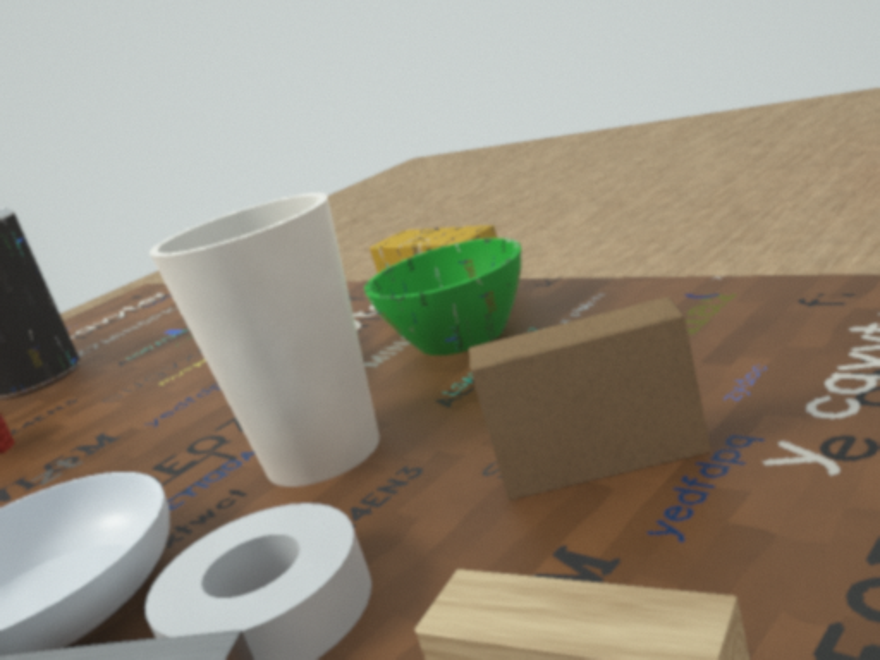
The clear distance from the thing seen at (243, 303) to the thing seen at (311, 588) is 5 cm.
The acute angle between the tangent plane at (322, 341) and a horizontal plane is 84 degrees.
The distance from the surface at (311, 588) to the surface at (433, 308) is 20 cm.
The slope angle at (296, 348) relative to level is 84 degrees.
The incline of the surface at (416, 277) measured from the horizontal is 70 degrees.
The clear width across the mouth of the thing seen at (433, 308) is 8 cm.
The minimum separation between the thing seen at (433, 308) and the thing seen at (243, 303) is 5 cm.
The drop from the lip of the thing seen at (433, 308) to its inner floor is 3 cm.
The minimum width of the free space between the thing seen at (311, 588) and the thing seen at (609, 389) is 5 cm.
